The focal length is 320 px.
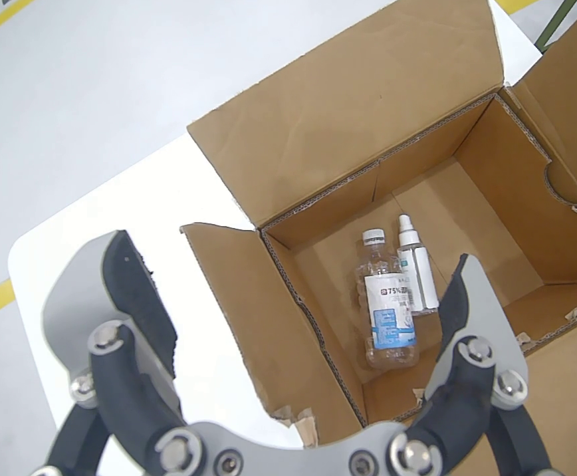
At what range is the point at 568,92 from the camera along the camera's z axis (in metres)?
0.265

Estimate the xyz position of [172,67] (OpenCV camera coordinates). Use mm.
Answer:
(-498, -731, 1359)

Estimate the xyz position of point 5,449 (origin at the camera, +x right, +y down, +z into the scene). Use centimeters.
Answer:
(-113.6, 84.6, 118.9)

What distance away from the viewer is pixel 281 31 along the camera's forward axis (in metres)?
1.297

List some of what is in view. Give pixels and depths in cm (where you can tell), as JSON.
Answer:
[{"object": "clear bottle", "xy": [385, 306]}, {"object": "slimmer white spray bottle", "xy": [417, 268], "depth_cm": 42.0}, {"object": "open cardboard box", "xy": [551, 209], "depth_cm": 33.1}, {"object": "white tabletop", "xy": [104, 219], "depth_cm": 56.8}]

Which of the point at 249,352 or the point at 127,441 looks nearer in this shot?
the point at 127,441

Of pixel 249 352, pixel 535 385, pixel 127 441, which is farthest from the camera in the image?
pixel 535 385

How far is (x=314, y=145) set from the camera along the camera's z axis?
0.317 m

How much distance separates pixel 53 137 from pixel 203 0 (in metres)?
0.905

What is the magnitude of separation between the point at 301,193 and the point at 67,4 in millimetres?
2001

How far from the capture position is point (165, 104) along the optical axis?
4.371ft

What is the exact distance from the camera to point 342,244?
1.570 feet

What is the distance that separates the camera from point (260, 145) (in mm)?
309

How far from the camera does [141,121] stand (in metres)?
1.338

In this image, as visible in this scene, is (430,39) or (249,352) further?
(430,39)

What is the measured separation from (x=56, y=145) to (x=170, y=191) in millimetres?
1226

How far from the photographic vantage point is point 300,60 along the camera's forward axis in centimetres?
28.0

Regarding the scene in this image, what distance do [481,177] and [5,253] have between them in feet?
5.770
